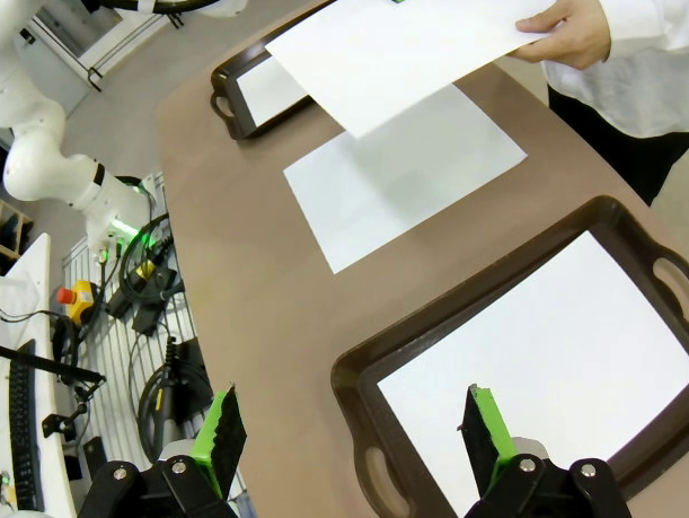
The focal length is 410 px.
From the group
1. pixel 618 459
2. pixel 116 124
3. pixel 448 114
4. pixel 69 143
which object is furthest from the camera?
pixel 69 143

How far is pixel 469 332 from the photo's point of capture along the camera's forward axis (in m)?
0.417

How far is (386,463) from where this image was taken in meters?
0.389

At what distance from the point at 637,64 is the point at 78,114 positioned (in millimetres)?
4491

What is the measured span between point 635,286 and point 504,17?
1.061 ft

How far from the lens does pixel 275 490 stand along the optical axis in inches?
16.56

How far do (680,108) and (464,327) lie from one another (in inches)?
19.68

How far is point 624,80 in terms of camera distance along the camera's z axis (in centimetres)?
47.8

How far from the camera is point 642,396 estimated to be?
1.042 ft

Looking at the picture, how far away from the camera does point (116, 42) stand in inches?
133.33

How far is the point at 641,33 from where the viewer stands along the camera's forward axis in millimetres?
290

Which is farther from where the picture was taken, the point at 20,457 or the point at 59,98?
the point at 59,98

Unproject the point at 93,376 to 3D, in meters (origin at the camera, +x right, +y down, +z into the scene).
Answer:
(-0.490, 0.222, 0.661)

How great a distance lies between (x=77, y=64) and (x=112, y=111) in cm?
107.8

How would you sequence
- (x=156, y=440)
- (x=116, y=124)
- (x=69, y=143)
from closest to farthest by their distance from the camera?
1. (x=156, y=440)
2. (x=116, y=124)
3. (x=69, y=143)

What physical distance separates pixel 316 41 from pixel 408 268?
287 millimetres

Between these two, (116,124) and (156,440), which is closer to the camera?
(156,440)

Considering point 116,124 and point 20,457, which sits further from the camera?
point 116,124

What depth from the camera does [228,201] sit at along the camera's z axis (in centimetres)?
64.2

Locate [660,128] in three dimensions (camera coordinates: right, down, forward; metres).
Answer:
(0.520, -0.223, 0.502)

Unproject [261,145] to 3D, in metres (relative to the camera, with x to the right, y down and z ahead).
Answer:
(-0.143, -0.196, 0.671)

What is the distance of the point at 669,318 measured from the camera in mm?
336

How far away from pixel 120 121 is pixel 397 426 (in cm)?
332.2
